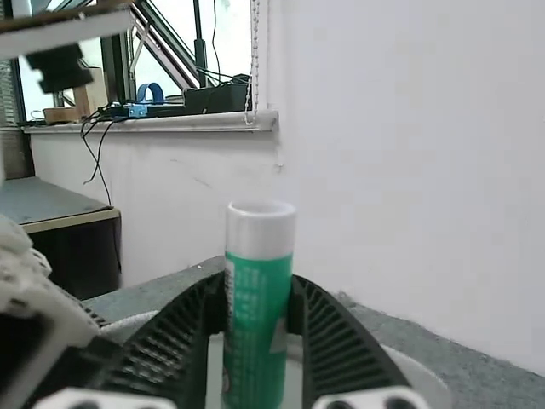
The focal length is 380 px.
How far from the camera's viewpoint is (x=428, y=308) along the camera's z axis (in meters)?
0.467

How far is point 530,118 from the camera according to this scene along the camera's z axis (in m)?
0.362

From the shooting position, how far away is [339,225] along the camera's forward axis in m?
0.558

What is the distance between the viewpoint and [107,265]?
135.6 centimetres

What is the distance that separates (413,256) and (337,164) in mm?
162

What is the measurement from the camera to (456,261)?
434 millimetres

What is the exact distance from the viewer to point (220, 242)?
0.815 m

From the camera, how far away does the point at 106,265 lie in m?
1.355

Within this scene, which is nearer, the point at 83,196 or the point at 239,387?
the point at 239,387

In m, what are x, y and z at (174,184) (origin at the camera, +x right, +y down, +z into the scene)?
(-0.256, -0.050, 0.939)

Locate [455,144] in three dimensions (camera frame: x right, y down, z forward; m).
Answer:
(0.190, -0.066, 0.418)

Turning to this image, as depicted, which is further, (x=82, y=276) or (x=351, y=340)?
(x=82, y=276)

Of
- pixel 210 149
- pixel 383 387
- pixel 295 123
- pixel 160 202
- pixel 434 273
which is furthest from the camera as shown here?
pixel 160 202

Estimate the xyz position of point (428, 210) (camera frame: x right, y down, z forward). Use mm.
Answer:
(174, 7, 451)

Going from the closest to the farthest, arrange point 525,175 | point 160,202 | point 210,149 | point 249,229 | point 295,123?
point 249,229 < point 525,175 < point 295,123 < point 210,149 < point 160,202

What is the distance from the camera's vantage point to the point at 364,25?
1.578 feet

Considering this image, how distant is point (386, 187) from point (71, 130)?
4.588 feet

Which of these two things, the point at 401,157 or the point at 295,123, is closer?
the point at 401,157

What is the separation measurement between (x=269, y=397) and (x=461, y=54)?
0.401m

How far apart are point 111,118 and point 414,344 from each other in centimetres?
107.0

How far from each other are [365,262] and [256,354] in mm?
433

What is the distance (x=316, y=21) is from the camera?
535mm

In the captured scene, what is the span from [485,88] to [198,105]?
0.603 metres
